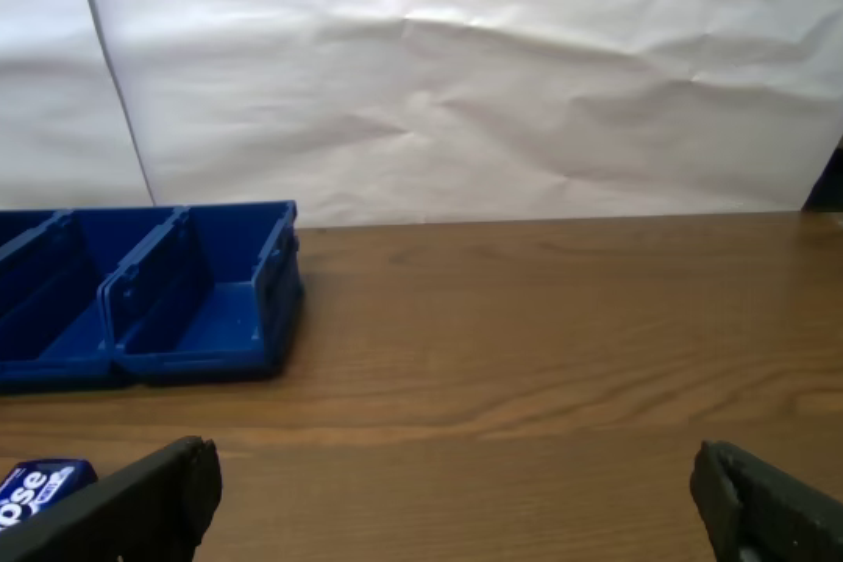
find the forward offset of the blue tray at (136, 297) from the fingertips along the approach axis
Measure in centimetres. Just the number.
22.8
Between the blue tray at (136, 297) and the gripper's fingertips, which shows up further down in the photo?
the gripper's fingertips
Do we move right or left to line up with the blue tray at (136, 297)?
left
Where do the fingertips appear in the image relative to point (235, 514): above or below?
above
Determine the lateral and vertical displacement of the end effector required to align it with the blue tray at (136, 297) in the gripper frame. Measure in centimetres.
left 22.9, down 10.0
